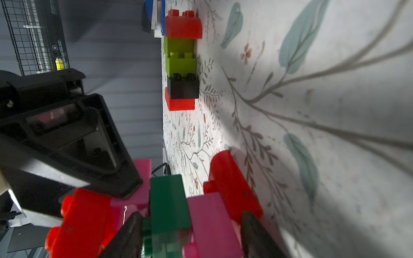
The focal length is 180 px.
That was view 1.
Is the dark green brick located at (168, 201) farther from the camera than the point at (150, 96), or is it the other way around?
point at (150, 96)

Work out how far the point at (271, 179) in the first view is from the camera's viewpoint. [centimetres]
9.0

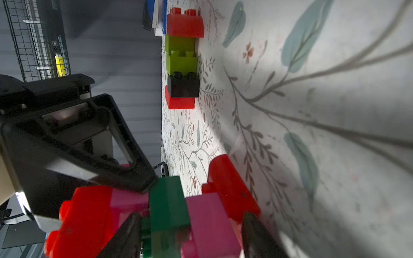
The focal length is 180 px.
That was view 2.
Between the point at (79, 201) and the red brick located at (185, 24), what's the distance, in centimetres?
15.5

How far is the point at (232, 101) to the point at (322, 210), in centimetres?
7.5

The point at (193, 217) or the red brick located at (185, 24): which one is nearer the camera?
point at (193, 217)

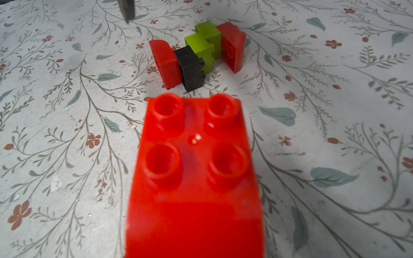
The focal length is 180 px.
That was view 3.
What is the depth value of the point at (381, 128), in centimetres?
16.5

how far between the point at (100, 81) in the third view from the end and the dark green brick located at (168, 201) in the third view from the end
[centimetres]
67.0

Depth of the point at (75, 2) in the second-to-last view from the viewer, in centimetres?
52.0

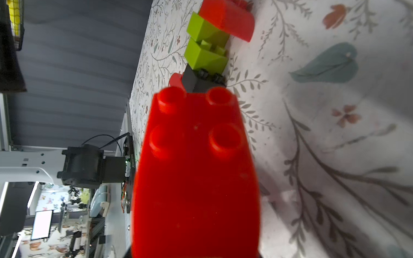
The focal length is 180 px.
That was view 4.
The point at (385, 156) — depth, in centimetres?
8.0

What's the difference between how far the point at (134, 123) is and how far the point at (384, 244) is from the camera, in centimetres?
46.2

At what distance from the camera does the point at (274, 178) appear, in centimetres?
12.1

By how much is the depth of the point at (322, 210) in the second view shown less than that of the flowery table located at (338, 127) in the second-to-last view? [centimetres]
10.2

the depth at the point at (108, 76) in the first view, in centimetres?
62.9

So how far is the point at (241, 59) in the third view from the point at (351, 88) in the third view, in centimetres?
11.1

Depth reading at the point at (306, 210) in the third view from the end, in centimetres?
7.2

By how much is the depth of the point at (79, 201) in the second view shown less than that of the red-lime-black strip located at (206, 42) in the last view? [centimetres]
6.3

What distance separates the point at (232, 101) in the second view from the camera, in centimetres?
12.3

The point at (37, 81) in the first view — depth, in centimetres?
11.6

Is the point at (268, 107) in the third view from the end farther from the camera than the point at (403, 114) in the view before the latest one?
nope

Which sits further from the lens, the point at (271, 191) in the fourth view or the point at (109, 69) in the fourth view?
point at (109, 69) in the fourth view

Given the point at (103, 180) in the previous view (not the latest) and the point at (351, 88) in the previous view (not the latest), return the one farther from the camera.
point at (351, 88) in the previous view (not the latest)

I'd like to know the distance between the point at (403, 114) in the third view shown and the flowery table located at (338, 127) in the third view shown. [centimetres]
5.7

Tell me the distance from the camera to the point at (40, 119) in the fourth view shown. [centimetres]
61.4

